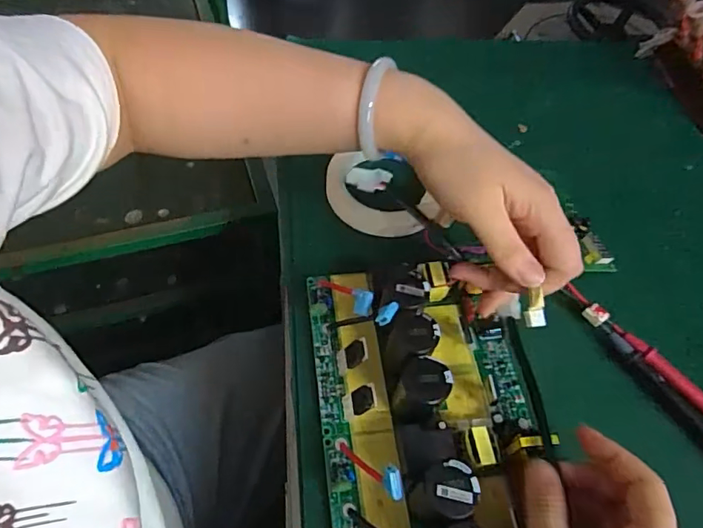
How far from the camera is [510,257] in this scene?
0.30m

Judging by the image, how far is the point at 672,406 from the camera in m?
0.36

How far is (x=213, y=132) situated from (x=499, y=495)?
0.941 feet

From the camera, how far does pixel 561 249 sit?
0.30 m

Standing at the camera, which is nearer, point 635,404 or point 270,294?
point 635,404

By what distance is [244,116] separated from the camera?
1.008 feet

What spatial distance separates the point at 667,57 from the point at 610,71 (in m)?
0.07

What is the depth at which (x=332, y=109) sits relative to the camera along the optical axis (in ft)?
1.02

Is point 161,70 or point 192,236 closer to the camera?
point 161,70

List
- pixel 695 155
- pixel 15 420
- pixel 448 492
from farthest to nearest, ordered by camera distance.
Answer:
1. pixel 695 155
2. pixel 448 492
3. pixel 15 420

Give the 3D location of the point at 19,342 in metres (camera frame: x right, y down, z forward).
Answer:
(-0.143, 0.034, 0.208)

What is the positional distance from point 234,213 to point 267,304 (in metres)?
0.15

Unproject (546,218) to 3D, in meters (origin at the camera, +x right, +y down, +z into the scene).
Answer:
(0.110, -0.026, 0.299)

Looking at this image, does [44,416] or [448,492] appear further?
[448,492]

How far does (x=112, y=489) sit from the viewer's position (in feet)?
0.80

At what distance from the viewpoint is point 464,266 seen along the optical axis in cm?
33.7

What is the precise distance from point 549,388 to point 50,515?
13.29 inches

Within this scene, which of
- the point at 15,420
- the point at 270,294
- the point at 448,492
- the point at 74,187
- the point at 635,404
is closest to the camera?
the point at 15,420

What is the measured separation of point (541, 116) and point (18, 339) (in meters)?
0.47

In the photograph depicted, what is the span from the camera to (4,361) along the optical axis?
20.5cm

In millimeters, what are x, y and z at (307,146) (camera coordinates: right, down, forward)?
(-29, -77, 332)

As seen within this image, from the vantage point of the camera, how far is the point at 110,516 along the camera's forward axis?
0.24 m

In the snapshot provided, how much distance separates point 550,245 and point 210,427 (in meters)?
0.38
